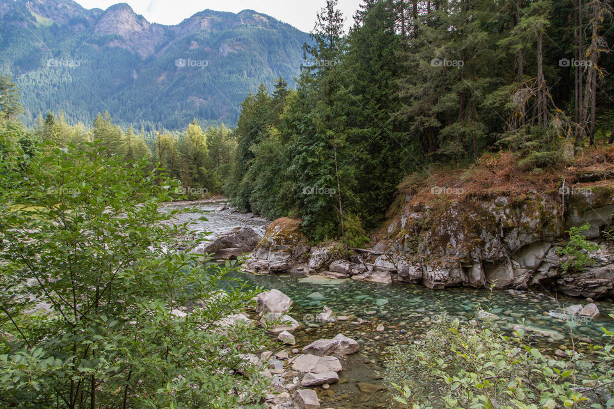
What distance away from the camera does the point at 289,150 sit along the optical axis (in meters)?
18.5

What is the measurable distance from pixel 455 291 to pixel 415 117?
10.5 m

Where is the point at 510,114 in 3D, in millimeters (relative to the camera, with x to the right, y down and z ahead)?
(10118, -4495, 14234)

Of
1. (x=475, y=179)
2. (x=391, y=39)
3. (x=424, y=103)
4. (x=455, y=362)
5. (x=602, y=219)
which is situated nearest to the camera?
(x=455, y=362)

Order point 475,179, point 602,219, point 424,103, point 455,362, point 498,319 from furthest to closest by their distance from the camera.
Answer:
point 424,103 → point 475,179 → point 602,219 → point 498,319 → point 455,362

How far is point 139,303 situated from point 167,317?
25cm

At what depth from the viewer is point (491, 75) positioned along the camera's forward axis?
54.8ft

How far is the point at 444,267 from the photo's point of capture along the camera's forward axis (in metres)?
11.8

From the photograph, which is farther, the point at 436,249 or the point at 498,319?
the point at 436,249

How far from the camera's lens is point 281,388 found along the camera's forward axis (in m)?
5.77

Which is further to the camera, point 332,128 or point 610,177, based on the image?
point 332,128

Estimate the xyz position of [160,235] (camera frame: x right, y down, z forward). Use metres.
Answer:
(-1.34, 0.28, 2.61)

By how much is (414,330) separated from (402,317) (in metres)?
0.98

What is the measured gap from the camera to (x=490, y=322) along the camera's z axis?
12.8 feet

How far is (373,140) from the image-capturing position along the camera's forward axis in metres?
19.2

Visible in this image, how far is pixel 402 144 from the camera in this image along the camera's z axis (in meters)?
19.7

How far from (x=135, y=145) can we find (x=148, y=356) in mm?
70097

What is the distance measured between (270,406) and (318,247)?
11778 millimetres

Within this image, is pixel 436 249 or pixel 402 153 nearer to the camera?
pixel 436 249

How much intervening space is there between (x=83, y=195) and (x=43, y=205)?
27 cm

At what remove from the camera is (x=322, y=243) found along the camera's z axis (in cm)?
1681

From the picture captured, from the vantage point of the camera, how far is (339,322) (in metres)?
9.06

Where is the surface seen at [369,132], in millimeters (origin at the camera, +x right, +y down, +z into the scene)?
(4111, -4696, 18703)
